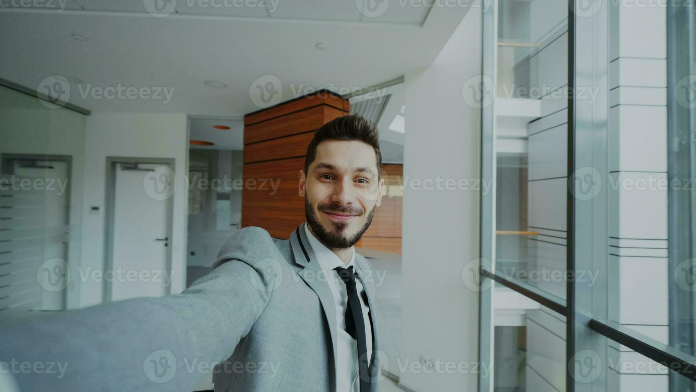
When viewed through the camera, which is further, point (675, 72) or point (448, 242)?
point (448, 242)

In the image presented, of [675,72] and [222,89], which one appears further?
[222,89]

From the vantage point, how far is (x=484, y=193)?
2936mm

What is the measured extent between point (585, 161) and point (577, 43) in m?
0.65

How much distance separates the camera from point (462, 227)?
3.05 m

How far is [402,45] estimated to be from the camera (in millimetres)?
2912

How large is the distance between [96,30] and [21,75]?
1897 millimetres

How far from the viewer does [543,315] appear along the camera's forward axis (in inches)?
88.3

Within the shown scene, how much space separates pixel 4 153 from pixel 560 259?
5660 mm

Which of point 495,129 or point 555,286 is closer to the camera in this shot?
point 555,286

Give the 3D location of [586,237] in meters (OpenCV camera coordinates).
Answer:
(1.27, 0.22, 1.63)

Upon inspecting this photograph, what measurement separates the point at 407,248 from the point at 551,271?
138cm

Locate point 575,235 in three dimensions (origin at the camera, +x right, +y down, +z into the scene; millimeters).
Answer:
(1213, 212, 1639)

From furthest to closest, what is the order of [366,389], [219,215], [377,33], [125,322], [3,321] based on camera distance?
[219,215]
[3,321]
[377,33]
[366,389]
[125,322]

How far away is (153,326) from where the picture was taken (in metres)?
0.47

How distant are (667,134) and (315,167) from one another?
4.72 feet

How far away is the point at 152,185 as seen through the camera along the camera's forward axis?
5422mm

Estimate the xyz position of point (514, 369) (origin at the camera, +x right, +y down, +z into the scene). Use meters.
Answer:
(1.43, 1.50, 2.65)

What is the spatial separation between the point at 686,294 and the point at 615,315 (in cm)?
40

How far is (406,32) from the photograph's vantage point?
2.70m

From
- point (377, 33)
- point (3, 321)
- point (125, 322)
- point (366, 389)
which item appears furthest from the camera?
point (3, 321)

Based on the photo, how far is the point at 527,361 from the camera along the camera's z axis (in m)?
2.46

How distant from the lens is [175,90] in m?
4.30
